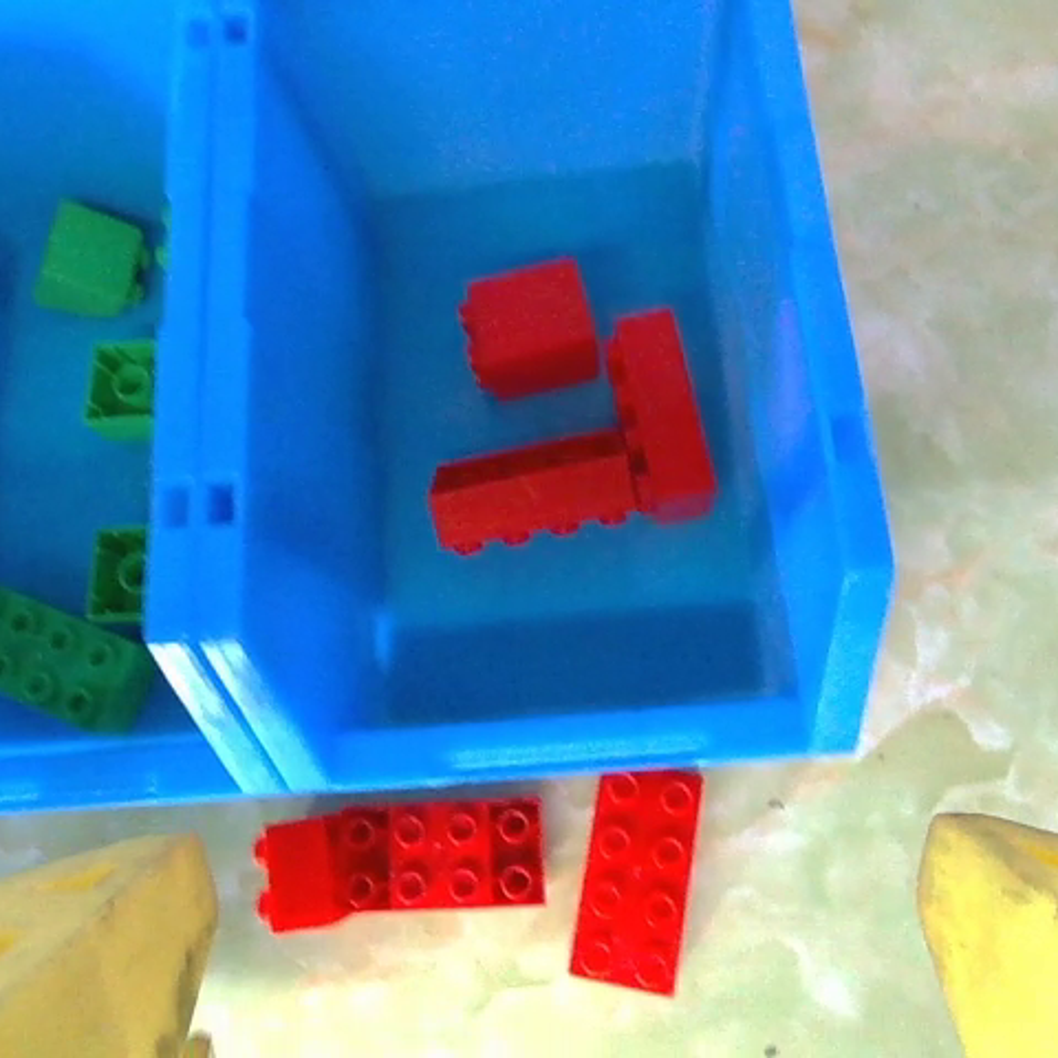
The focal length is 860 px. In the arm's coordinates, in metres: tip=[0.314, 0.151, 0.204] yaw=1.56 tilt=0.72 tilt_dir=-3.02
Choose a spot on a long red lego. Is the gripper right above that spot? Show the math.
Long red lego: pixel (446, 854)
Spot straight below the gripper: (631, 809)
Error right in the picture ≈ -0.057 m
Error up in the picture ≈ -0.013 m
Picture right, in the arm's axes = (cos(yaw), sin(yaw)) = (cos(1.56), sin(1.56)) = (0.011, 1.000)
Picture up, in the arm's axes = (-sin(yaw), cos(yaw)) = (-1.000, 0.011)
Move = error right × picture right + error up × picture up = -0.057 × (0.011, 1.000) + (-0.013) × (-1.000, 0.011) = (0.012, -0.057) m
Target = tip + move = (0.314, 0.151) + (0.012, -0.057) = (0.326, 0.094) m
Distance to move = √(0.012² + (-0.057)²) = 0.058 m
Lined up (within 0.02 m)? 0.058 ≥ 0.02, so no
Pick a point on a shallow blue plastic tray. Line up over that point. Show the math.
Shallow blue plastic tray: pixel (402, 148)
Spot straight below the gripper: (631, 809)
Error right in the picture ≈ -0.074 m
Error up in the picture ≈ 0.232 m
Picture right, in the arm's axes = (cos(yaw), sin(yaw)) = (cos(1.56), sin(1.56)) = (0.011, 1.000)
Picture up, in the arm's axes = (-sin(yaw), cos(yaw)) = (-1.000, 0.011)
Move = error right × picture right + error up × picture up = -0.074 × (0.011, 1.000) + 0.232 × (-1.000, 0.011) = (-0.233, -0.071) m
Target = tip + move = (0.314, 0.151) + (-0.233, -0.071) = (0.081, 0.080) m
Distance to move = √((-0.233)² + (-0.071)²) = 0.244 m
Already lined up (within 0.02 m)? 0.244 ≥ 0.02, so no
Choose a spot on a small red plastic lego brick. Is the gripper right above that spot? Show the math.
Small red plastic lego brick: pixel (530, 325)
Spot straight below the gripper: (631, 809)
Error right in the picture ≈ -0.027 m
Error up in the picture ≈ 0.154 m
Picture right, in the arm's axes = (cos(yaw), sin(yaw)) = (cos(1.56), sin(1.56)) = (0.011, 1.000)
Picture up, in the arm's axes = (-sin(yaw), cos(yaw)) = (-1.000, 0.011)
Move = error right × picture right + error up × picture up = -0.027 × (0.011, 1.000) + 0.154 × (-1.000, 0.011) = (-0.154, -0.025) m
Target = tip + move = (0.314, 0.151) + (-0.154, -0.025) = (0.160, 0.126) m
Distance to move = √((-0.154)² + (-0.025)²) = 0.156 m
Lined up (within 0.02 m)? 0.156 ≥ 0.02, so no
